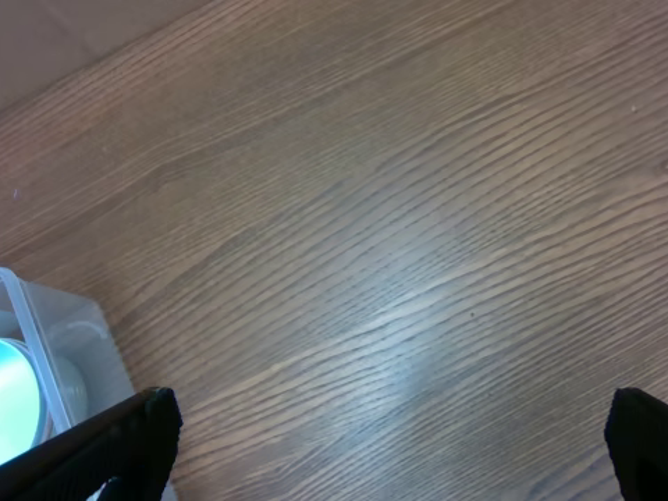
the container at column 85, row 368 sideways distance from gripper = left 22.3 cm
end effector approach offset of the container at column 85, row 368 = 19.1 cm
